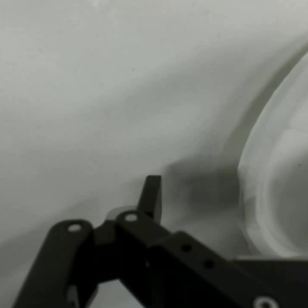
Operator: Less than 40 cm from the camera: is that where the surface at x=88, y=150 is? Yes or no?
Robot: yes
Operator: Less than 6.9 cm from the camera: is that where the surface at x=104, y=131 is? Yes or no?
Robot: no
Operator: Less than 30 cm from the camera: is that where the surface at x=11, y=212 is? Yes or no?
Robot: yes
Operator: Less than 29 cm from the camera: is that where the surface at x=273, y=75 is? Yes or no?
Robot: yes
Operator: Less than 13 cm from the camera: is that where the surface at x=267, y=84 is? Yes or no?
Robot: no
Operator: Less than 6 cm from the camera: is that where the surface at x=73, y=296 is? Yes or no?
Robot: no
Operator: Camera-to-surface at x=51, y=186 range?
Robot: 18.5 cm
